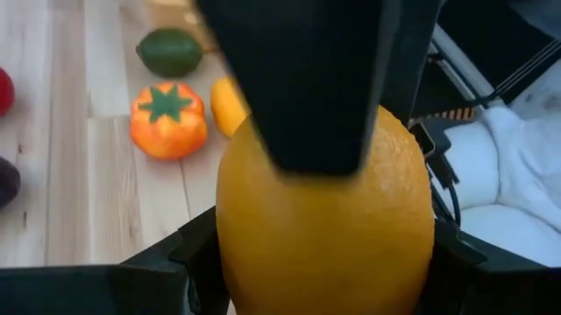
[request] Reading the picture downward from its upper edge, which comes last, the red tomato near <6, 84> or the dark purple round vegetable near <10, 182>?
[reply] The dark purple round vegetable
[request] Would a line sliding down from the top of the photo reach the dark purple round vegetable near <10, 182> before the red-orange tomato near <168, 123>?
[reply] No
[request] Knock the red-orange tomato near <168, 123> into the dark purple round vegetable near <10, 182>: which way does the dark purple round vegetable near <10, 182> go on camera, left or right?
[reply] Left
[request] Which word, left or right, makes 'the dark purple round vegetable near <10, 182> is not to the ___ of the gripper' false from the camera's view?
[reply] Left
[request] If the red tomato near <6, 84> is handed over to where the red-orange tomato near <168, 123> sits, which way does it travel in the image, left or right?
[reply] Right
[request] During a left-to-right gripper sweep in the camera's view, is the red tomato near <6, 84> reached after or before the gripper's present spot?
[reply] Before
